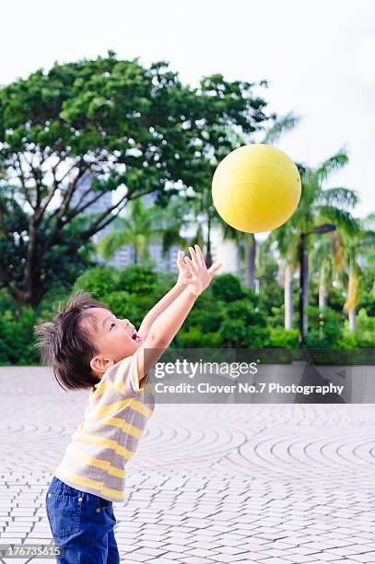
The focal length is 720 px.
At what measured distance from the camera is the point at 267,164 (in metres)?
4.15

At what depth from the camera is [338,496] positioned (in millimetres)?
6301

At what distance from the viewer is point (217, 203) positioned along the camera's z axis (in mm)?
4562

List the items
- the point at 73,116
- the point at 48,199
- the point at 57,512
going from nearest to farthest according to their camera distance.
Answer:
the point at 57,512 < the point at 73,116 < the point at 48,199

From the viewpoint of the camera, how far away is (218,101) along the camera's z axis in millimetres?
24719

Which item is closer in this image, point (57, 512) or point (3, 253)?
point (57, 512)

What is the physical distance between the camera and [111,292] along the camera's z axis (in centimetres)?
2197

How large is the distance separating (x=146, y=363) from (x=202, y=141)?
22840 millimetres

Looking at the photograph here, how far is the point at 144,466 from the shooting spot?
7406 mm

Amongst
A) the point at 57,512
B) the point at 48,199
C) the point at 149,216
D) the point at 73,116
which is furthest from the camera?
the point at 149,216

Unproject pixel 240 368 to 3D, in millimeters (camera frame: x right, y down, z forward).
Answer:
(1222, 2004, 16812)

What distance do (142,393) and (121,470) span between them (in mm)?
309

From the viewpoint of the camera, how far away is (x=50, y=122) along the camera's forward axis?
950 inches

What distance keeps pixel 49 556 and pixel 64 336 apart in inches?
86.9

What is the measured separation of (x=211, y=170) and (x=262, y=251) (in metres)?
11.5

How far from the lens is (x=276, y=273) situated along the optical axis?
5628 cm

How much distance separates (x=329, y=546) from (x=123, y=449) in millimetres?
2601

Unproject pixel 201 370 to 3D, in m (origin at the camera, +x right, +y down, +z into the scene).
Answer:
(0.32, 2.06, 16.89)

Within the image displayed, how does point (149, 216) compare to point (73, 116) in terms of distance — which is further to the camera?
point (149, 216)

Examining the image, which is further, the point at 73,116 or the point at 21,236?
the point at 21,236

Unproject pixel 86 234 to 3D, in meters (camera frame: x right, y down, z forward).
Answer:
(-4.05, -1.89, 28.84)

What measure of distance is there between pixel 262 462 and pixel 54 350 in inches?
205

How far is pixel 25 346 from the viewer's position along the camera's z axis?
74.9 ft
